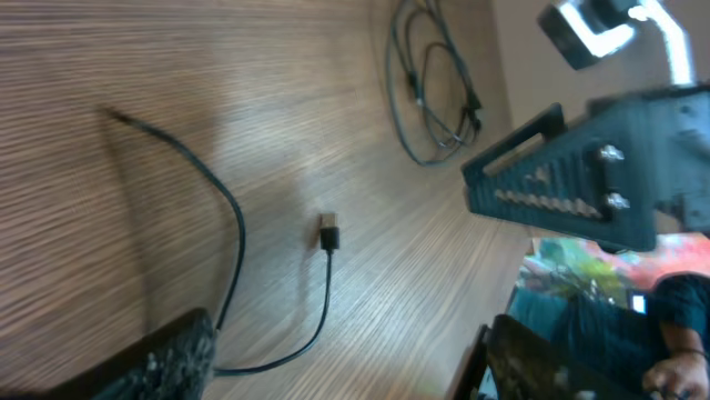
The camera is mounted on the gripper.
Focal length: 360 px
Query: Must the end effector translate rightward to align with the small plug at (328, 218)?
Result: no
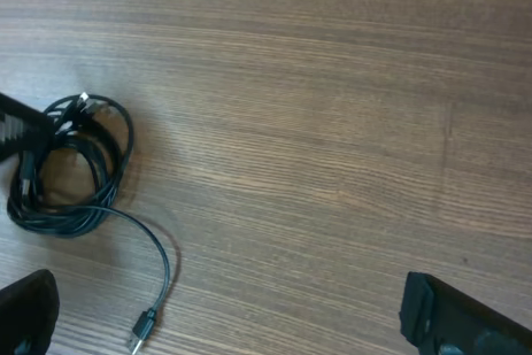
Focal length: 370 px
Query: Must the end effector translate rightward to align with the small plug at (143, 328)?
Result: no
